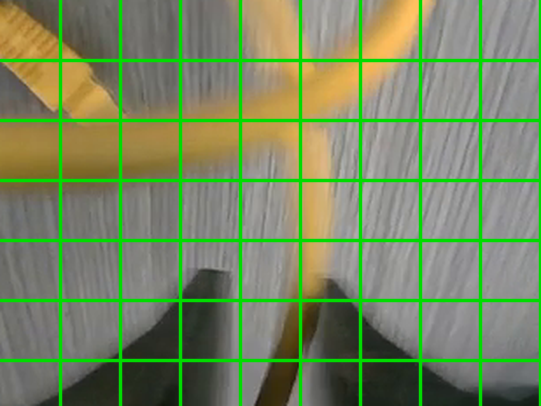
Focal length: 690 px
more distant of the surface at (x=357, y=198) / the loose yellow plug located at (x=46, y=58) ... surface at (x=357, y=198)
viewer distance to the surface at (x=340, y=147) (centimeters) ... 18.8
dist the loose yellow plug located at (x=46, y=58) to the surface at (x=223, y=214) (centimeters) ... 6.5
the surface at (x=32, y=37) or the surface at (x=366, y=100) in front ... surface at (x=32, y=37)
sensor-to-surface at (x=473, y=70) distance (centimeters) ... 17.9
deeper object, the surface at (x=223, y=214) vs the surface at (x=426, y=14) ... surface at (x=223, y=214)
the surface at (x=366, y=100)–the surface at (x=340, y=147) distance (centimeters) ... 1.5
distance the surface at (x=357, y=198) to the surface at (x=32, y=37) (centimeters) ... 9.8
